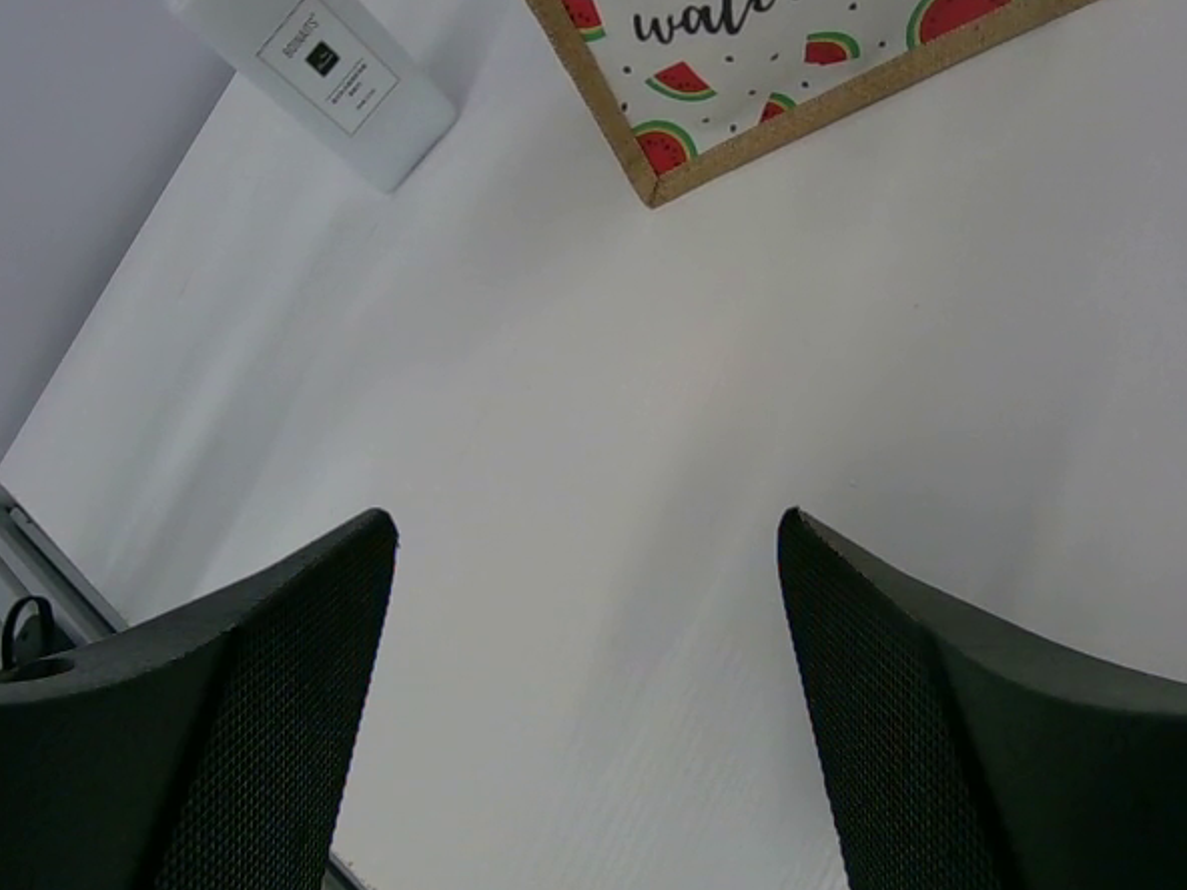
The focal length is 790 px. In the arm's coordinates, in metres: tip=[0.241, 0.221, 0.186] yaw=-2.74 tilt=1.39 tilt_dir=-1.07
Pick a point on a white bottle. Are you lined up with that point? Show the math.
White bottle: pixel (267, 7)
Spot straight below the gripper: (833, 668)
Error right in the image ≈ -0.210 m
Error up in the image ≈ 0.338 m
Image right, in the arm's axes = (cos(yaw), sin(yaw)) = (cos(-2.74), sin(-2.74)) = (-0.920, -0.391)
Image up, in the arm's axes = (-sin(yaw), cos(yaw)) = (0.391, -0.920)
Move = error right × image right + error up × image up = -0.210 × (-0.920, -0.391) + 0.338 × (0.391, -0.920) = (0.325, -0.229) m
New position = tip + move = (0.241, 0.221) + (0.325, -0.229) = (0.566, -0.008) m
Length of the move = √(0.325² + (-0.229)²) = 0.398 m
Lined up (within 0.02 m)? 0.398 ≥ 0.02, so no
